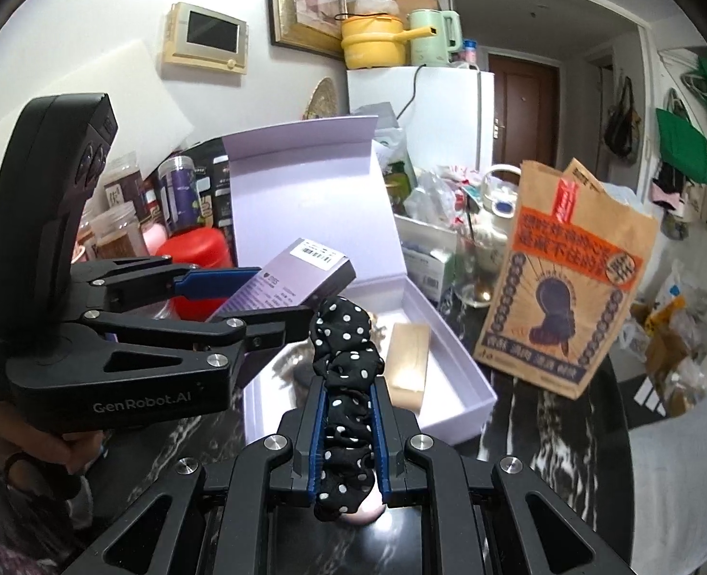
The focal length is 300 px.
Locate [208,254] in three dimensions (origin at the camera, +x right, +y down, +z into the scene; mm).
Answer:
(-171, -41, 319)

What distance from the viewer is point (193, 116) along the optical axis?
18.24 inches

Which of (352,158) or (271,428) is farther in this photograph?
(352,158)

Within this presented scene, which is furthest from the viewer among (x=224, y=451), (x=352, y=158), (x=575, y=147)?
(x=575, y=147)

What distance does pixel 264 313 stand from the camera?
5.04 inches

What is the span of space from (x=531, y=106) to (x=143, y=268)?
403.2 cm

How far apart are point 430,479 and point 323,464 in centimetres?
3.7

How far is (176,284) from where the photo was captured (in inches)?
5.83

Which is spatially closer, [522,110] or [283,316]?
[283,316]

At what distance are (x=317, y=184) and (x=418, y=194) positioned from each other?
0.582 ft

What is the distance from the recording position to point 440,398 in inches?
11.69

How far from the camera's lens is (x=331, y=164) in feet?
1.355

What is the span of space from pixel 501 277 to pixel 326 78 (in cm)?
60.6

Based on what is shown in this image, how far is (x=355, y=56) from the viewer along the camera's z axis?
792 millimetres

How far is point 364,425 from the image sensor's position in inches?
3.72

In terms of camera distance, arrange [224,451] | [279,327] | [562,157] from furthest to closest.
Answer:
[562,157] > [224,451] > [279,327]

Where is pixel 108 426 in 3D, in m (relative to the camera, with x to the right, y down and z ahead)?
(-0.077, 0.042, 0.060)

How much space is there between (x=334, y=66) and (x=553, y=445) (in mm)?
1279

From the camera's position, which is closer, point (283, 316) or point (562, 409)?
point (283, 316)

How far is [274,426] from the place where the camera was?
10.91 inches

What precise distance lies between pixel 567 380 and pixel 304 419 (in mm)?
330

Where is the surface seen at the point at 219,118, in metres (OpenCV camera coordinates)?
(-0.294, -0.383, 0.531)

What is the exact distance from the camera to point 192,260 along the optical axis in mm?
305
